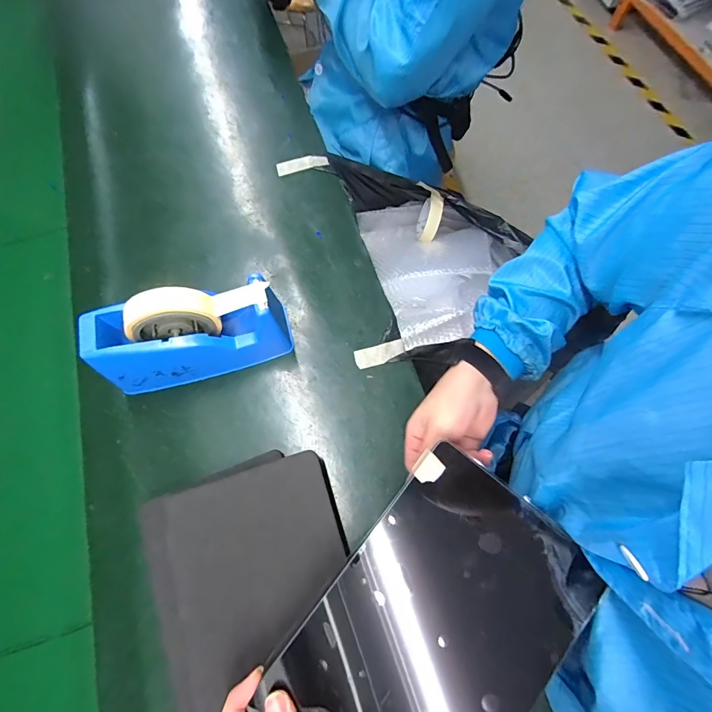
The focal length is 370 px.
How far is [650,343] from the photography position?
243 millimetres

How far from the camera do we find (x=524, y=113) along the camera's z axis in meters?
1.352

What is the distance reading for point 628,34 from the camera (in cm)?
153.5

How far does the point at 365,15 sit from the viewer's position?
0.503 meters

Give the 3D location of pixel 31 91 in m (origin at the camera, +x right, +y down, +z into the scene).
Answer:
(-0.565, -0.460, 0.642)

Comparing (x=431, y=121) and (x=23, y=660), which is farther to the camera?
(x=431, y=121)

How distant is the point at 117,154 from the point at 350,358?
0.484m

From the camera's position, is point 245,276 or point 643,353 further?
point 245,276

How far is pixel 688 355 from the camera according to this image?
21.6 centimetres

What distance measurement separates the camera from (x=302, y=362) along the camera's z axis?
1.465 ft

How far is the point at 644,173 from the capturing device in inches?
12.08

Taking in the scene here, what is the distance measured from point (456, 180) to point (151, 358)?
129.9 centimetres

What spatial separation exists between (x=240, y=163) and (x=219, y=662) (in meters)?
0.607

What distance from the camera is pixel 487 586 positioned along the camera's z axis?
0.295m

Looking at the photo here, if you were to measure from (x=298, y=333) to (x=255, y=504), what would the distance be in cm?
20.2

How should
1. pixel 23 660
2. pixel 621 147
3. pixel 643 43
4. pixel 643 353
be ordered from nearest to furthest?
pixel 643 353
pixel 23 660
pixel 621 147
pixel 643 43

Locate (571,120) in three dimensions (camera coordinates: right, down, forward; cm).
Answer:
(81.4, -89.0, 139.6)

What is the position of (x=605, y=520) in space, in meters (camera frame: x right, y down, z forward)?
(0.179, 0.118, 0.265)

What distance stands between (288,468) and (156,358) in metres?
0.177

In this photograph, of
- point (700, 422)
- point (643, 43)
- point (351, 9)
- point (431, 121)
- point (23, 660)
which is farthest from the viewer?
point (643, 43)

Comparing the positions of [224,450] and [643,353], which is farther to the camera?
[224,450]

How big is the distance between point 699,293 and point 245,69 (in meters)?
0.704

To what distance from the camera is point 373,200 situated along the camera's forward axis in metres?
0.714
